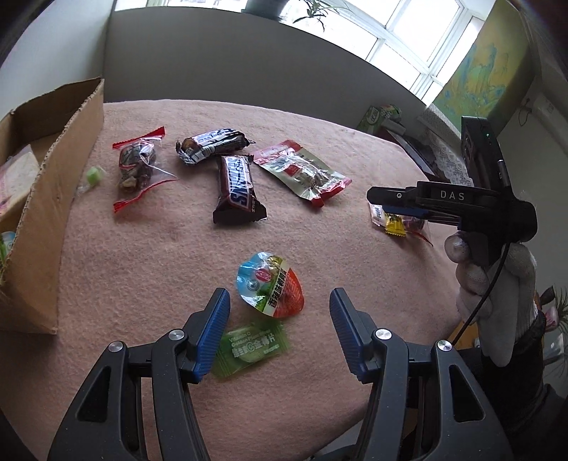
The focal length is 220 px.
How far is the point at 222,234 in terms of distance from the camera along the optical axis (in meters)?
0.153

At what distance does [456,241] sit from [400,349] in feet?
0.511

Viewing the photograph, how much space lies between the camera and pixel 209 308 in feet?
0.312

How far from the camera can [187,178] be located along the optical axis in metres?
0.175

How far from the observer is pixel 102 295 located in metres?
0.095

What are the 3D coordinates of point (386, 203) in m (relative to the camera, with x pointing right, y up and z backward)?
(0.105, 0.031, -0.197)

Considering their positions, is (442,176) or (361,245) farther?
(442,176)

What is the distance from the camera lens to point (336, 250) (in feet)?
0.605

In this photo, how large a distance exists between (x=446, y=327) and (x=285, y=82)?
849mm

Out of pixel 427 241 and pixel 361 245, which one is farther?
pixel 427 241

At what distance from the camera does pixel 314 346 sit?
12.6 centimetres

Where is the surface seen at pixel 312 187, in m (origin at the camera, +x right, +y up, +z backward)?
(0.032, 0.048, -0.213)

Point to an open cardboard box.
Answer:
(50, 199)

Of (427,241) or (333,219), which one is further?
(427,241)

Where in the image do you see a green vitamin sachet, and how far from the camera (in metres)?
[250,349], 0.110 metres

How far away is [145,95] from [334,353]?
0.836 meters

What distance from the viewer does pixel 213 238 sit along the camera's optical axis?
149 millimetres

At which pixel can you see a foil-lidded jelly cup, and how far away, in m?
(272,285), 0.125 m

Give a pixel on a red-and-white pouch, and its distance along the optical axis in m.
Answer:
(304,172), 0.217 m

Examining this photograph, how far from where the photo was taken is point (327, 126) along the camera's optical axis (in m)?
0.369

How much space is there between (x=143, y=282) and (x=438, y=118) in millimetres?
1568

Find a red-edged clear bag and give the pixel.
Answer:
(140, 167)
